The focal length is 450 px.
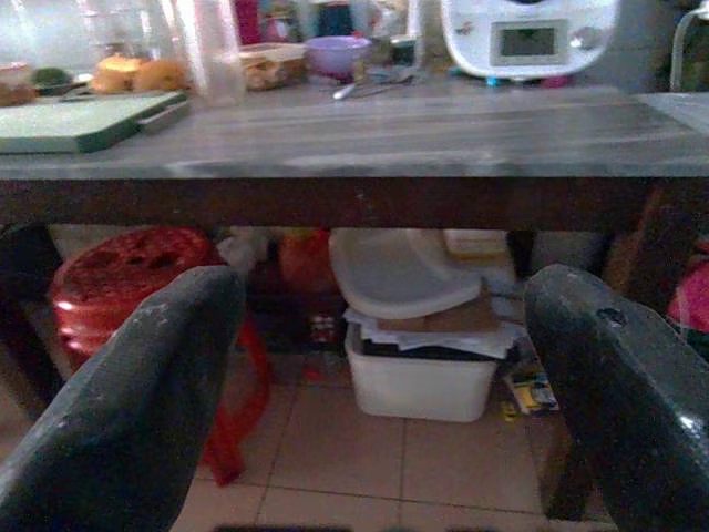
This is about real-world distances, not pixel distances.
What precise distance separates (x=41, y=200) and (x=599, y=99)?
76.9 centimetres

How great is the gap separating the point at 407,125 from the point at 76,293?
602 mm

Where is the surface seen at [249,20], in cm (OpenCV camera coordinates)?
(-22.3, -49.8, 91.8)

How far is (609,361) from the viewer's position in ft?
0.227

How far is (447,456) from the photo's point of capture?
3.095 ft

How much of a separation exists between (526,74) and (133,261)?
0.759m

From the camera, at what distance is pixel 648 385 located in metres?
0.062

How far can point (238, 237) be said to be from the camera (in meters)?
1.092

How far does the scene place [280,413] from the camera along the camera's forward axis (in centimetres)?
105.4

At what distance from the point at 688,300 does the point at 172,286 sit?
98.6 centimetres

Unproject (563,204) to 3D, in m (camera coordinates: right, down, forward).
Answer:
(0.219, -0.065, 0.484)

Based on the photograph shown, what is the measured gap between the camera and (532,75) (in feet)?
2.436

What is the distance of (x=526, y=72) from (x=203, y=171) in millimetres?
554

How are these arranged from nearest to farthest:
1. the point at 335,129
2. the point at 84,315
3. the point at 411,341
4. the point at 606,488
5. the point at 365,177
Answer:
the point at 606,488, the point at 365,177, the point at 335,129, the point at 84,315, the point at 411,341

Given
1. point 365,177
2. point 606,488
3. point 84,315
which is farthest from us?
point 84,315

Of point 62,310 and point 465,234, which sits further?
point 465,234

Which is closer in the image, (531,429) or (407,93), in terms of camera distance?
(407,93)

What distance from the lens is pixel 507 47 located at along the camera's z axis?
0.753m

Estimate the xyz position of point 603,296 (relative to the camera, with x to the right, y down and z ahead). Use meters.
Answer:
(0.043, 0.006, 0.080)

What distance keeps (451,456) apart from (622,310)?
3.160 ft

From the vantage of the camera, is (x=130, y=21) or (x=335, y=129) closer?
(x=335, y=129)

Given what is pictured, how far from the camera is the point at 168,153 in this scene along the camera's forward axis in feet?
1.750

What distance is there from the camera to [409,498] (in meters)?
0.876
